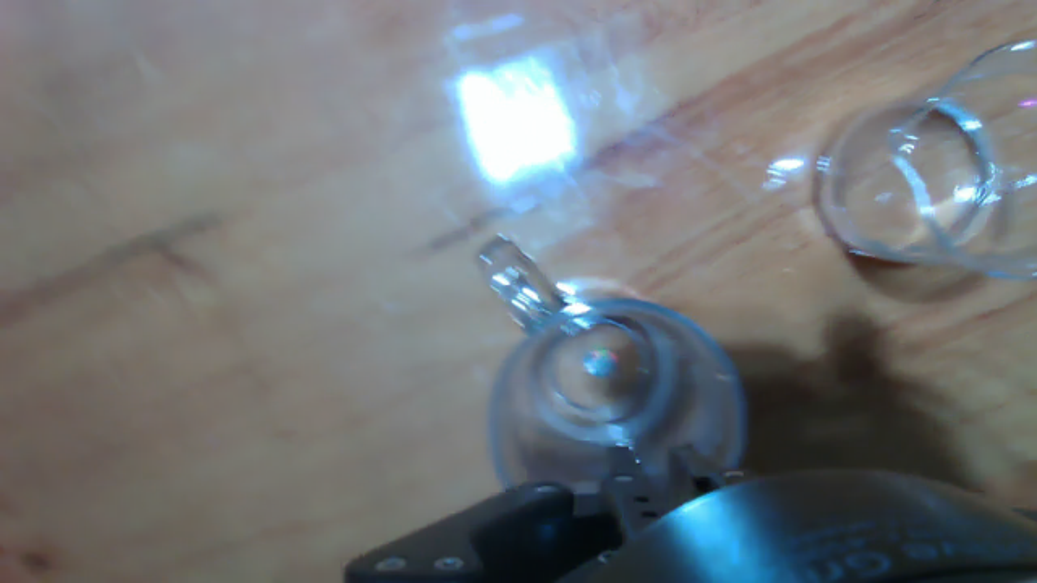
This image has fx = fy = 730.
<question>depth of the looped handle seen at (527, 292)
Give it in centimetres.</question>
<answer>38.9 cm.</answer>
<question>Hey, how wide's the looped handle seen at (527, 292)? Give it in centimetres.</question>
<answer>2.6 cm.</answer>
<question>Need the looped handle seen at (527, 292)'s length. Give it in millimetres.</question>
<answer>50 mm.</answer>
